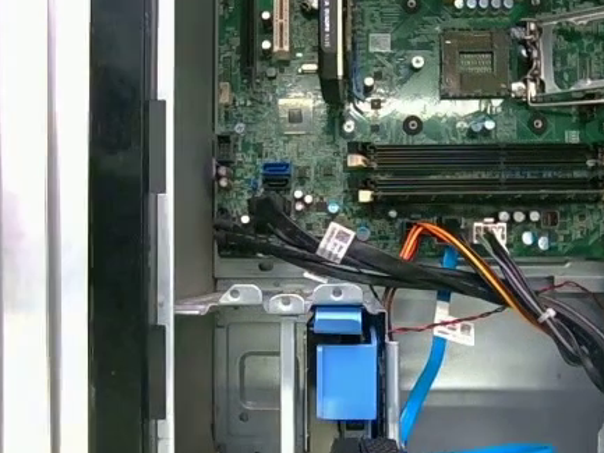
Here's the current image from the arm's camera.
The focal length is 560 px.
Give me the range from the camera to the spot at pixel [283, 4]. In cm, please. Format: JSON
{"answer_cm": 33.4}
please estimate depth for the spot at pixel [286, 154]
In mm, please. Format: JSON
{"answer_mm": 342}
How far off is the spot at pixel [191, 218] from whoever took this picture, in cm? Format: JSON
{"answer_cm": 28.8}
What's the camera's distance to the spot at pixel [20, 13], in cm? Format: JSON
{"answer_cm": 38.1}
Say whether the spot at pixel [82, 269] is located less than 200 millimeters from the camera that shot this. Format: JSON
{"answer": false}
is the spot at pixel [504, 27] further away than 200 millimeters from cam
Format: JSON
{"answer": true}
